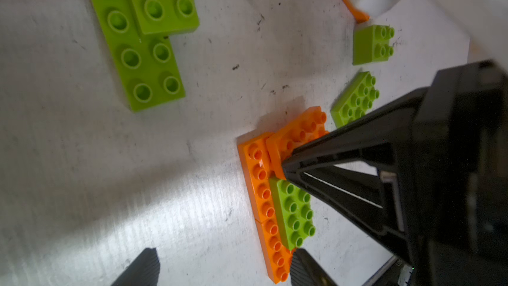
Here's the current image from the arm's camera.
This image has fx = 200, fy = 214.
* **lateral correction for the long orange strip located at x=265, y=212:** right
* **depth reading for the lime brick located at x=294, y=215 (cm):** 16.6
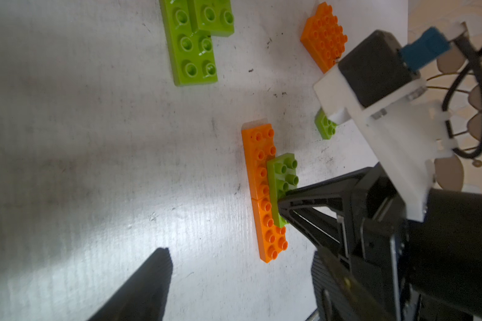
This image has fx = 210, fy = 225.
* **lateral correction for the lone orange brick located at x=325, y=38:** right
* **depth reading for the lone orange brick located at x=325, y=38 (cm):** 25.5
